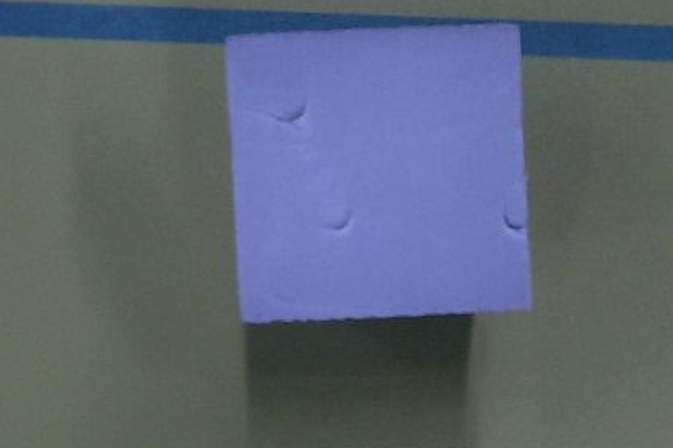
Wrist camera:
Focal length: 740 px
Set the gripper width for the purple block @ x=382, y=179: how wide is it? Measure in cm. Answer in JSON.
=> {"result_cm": 5.9}
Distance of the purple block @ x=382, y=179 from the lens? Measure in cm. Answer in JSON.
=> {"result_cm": 15.1}
